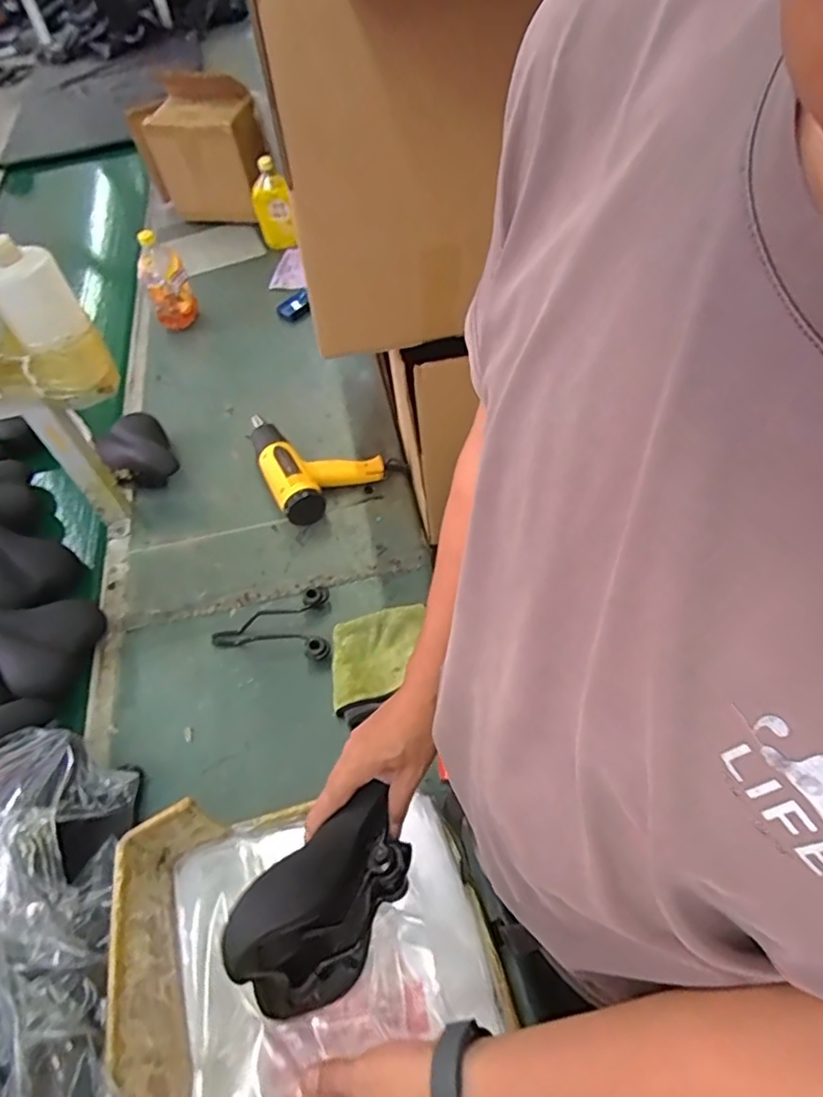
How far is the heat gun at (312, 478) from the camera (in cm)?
112.4
